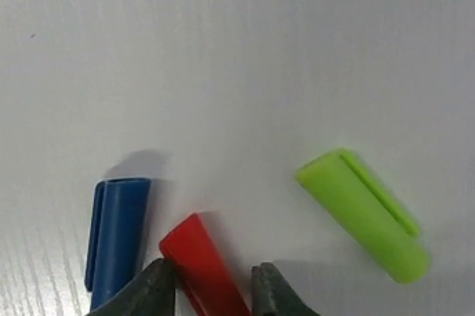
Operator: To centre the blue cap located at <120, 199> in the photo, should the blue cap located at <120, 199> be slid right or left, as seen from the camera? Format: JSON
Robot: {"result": "right"}
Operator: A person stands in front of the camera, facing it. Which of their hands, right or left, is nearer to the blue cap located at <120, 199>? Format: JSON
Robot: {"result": "right"}
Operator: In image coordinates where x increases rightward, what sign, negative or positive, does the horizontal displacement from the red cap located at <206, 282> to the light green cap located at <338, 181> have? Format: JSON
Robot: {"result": "positive"}
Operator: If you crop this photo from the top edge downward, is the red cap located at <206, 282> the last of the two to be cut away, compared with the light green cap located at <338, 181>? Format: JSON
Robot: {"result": "yes"}
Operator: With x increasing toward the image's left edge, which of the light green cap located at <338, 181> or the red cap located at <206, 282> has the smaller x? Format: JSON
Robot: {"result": "the light green cap"}
